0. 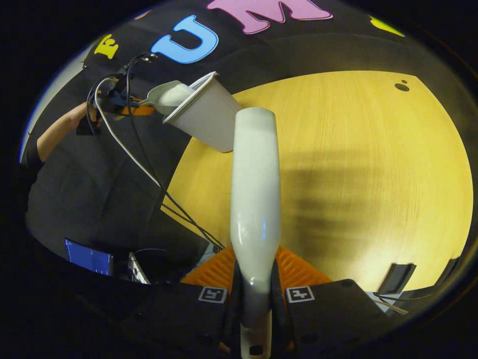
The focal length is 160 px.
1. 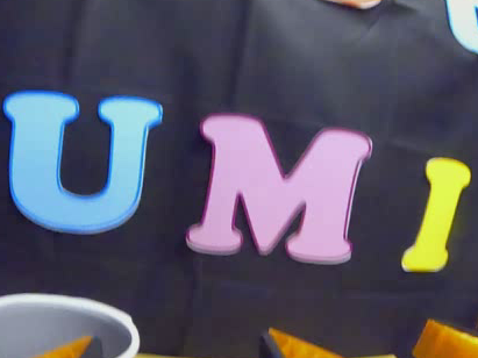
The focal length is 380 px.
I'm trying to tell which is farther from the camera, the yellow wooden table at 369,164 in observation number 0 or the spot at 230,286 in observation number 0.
yellow wooden table at 369,164 in observation number 0
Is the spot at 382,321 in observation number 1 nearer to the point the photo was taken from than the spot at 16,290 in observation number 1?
No.
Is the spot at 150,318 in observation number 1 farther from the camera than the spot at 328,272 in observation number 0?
Yes.
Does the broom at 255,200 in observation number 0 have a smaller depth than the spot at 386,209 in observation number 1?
Yes.
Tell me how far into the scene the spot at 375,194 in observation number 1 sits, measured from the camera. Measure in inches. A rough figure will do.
21
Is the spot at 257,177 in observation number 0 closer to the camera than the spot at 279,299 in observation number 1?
Yes.
